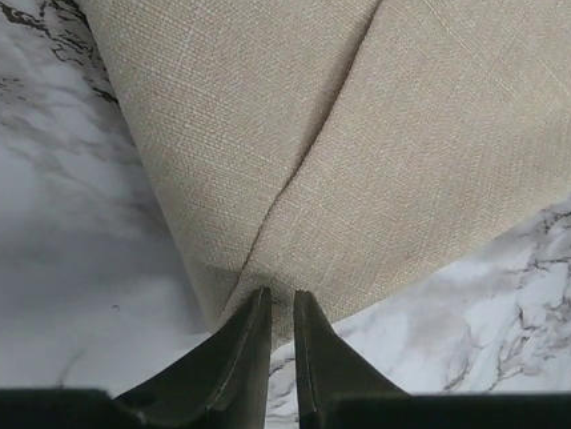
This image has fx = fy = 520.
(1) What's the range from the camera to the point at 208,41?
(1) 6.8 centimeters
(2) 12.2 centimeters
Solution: (2) 12.2 centimeters
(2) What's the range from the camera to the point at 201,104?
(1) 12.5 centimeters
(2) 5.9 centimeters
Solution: (1) 12.5 centimeters
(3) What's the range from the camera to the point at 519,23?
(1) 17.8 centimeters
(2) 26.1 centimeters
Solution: (1) 17.8 centimeters
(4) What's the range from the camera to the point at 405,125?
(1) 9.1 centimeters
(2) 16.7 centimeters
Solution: (2) 16.7 centimeters
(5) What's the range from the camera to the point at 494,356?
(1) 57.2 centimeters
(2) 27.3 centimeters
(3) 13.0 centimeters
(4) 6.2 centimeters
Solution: (2) 27.3 centimeters
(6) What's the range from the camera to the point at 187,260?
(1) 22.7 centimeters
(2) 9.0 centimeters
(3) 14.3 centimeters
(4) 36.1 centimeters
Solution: (3) 14.3 centimeters
